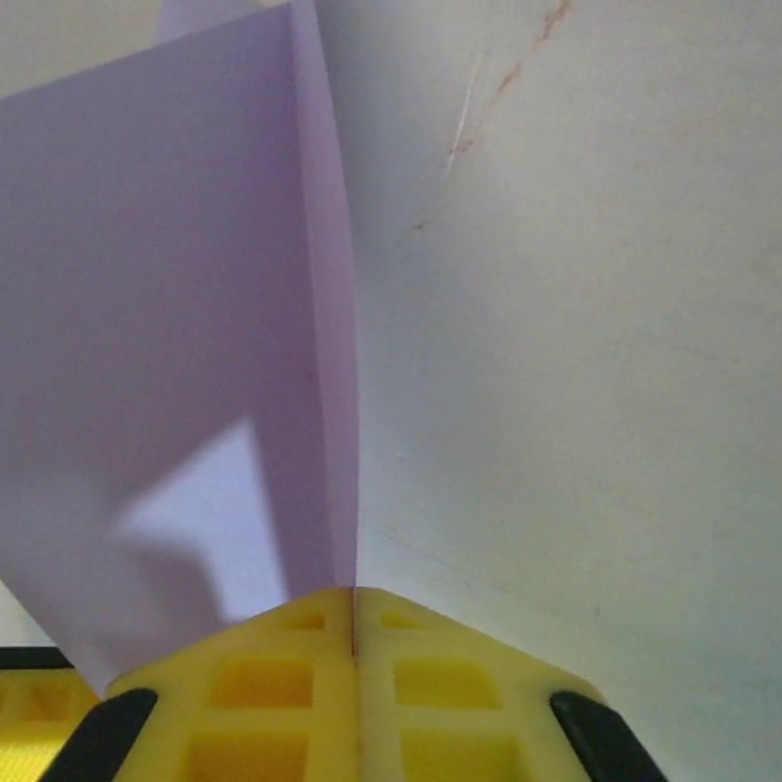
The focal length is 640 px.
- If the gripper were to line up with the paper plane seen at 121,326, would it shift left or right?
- Left.
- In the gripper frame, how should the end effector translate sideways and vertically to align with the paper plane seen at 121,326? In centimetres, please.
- 3.6 cm left / 3.7 cm up.
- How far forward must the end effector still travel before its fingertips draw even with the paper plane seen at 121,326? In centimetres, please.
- 2.4 cm.
